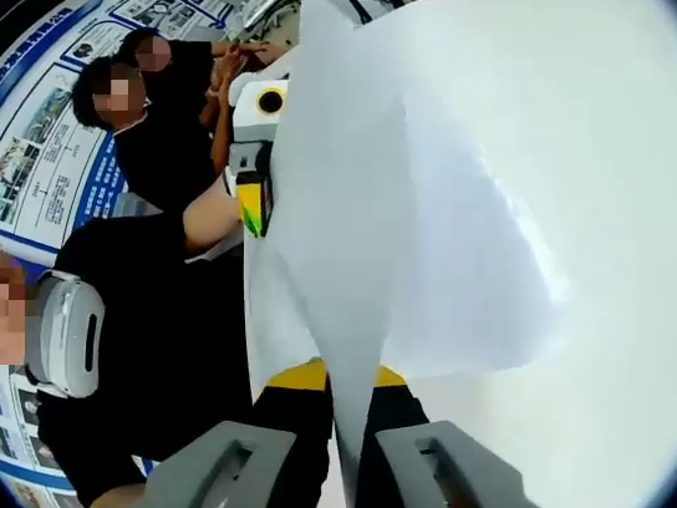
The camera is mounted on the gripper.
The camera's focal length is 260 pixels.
Is the point at (467, 386) less than 9 centimetres from the camera? True or false? false
Tell me the distance between the point at (325, 392) and the point at (467, 386). (Unit: centimetres) No need to be exact. Say it as you would aloud. fourteen centimetres
How far away does the point at (485, 426) sit from the point where this was shot in centimetres? No need to be exact. Say it as you would aloud. fifteen centimetres
What's the camera depth reading for the point at (122, 201) in centimetres? No need to be exact. Say it as you would aloud. eighty-seven centimetres
Less than 100 centimetres between the lens and the point at (279, 19)? True or false? false
I need the actual distance from the point at (324, 367) to the point at (279, 19), not the on-screen one. (Unit: centimetres) No need to be exact. Say it as you would aloud. four hundred eighteen centimetres
dist the point at (188, 235) to the point at (122, 201) in centimetres? No need to be exact. Say it as you would aloud. eighty-five centimetres
